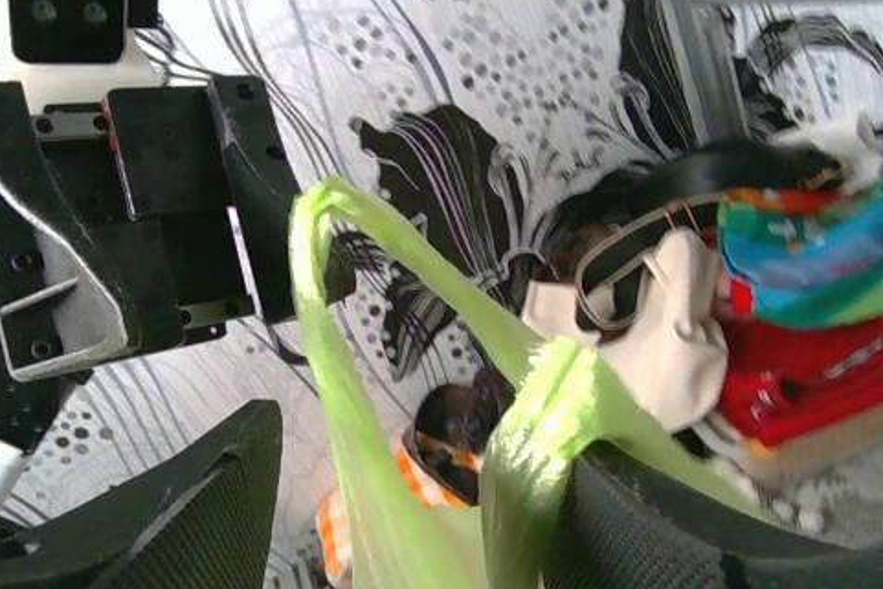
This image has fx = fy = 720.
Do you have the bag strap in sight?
Yes
